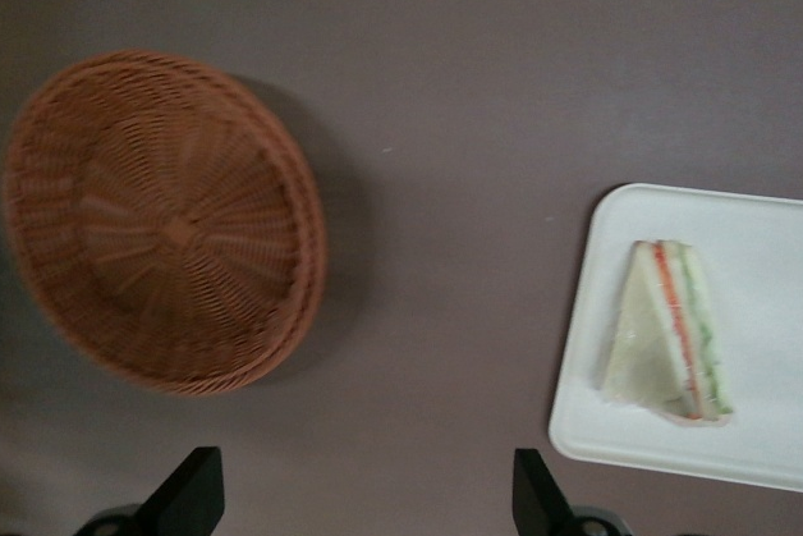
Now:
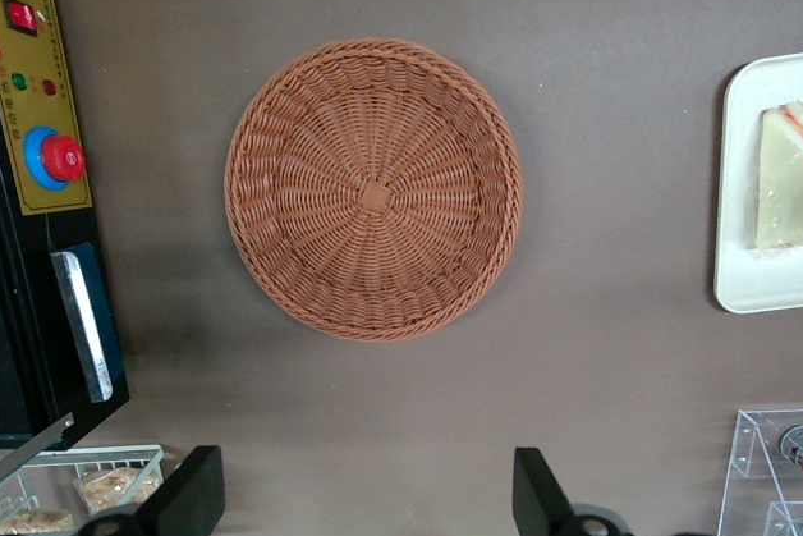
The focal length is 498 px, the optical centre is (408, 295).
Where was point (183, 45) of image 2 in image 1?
out of view
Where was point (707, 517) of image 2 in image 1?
out of view
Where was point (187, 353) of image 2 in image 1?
out of view
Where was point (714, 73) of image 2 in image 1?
[588, 185]
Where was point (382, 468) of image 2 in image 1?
hidden
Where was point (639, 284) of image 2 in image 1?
[470, 397]
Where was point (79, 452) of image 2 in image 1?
out of view
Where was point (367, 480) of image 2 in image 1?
hidden
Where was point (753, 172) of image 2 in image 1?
[615, 307]
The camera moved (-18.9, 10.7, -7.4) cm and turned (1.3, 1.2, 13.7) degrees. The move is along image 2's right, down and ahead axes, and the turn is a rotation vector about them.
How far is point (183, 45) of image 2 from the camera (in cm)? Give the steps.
Same point in image 1: out of view, so can't triangulate
Depth by eye ≈ 49.8 cm
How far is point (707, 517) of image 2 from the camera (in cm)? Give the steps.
Same point in image 1: out of view, so can't triangulate
Depth by eye ≈ 65.4 cm
